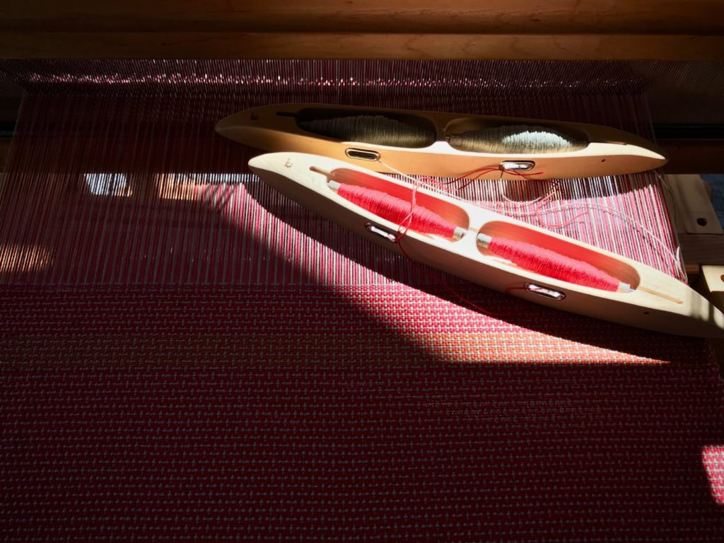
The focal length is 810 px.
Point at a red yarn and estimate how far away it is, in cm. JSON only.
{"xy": [553, 264], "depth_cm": 65.3}
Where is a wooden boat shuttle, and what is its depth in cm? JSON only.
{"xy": [444, 140], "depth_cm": 71.2}
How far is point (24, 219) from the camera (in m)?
0.718
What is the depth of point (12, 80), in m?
0.758
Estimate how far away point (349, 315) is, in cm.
68.3
